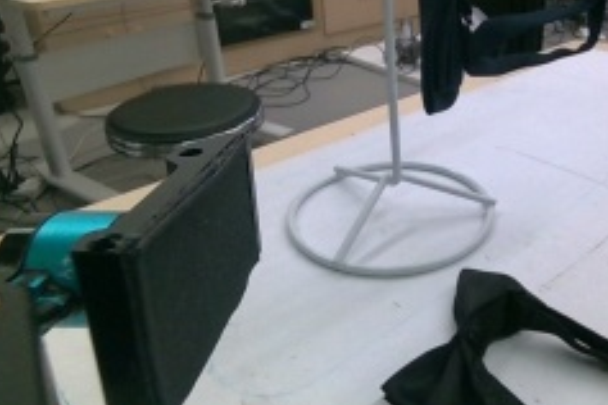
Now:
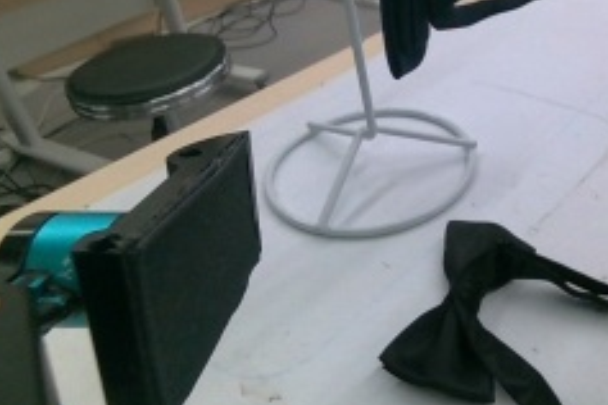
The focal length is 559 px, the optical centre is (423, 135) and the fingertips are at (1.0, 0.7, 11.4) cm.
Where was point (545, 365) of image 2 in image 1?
out of view
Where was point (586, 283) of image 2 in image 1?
[593, 340]
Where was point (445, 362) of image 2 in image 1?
[446, 398]
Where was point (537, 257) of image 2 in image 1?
[547, 309]
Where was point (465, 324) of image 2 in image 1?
[470, 364]
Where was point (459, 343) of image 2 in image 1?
[462, 382]
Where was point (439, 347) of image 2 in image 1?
[442, 383]
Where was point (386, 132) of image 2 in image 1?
[410, 180]
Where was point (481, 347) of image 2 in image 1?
[483, 389]
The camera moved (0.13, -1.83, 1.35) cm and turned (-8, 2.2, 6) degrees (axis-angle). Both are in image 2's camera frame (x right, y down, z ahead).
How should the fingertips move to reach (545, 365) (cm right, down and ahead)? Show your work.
Same point in image 1: out of view, so can't triangulate
Depth by eye: about 23.3 cm
Right of the camera = (x - centre x) * depth / focal length = (545 - 423) * 23.3 / 559 = 5.1 cm
Down from the camera = (y - centre y) * depth / focal length = (365 - 135) * 23.3 / 559 = 9.6 cm
Offset = (right, down, depth) - fingertips = (5.1, 9.6, 23.3) - (1.0, 0.7, 11.4) = (4.1, 8.9, 11.9) cm
Between the fingers? no
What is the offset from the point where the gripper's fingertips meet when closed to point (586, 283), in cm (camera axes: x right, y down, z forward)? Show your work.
Same point in image 1: (593, 340)
Lens distortion: small
Corrected for the turn = (593, 340) rotated by (8, -2.2, -6) degrees = (579, 237)
Shift in y = 237 - 283 = -46 px
Pixels from centre = 237 - 135 = 102 px
Depth = (focal length * move down - pixels from centre * move ahead) / shift = (559 * (-1.83) - 102 * 1.35) / (-46) = (-1022.97 - 137.7) / (-46) = -1160.67 / (-46) = 25.2 cm
Right of the camera = (x - centre x) * depth / focal length = (586 - 423) * 25.2 / 559 = 7.3 cm
Down from the camera = (y - centre y) * depth / focal length = (283 - 135) * 25.2 / 559 = 6.7 cm
Offset = (right, down, depth) - fingertips = (7.3, 6.7, 25.2) - (1.0, 0.7, 11.4) = (6.3, 6.0, 13.8) cm
Between the fingers? no
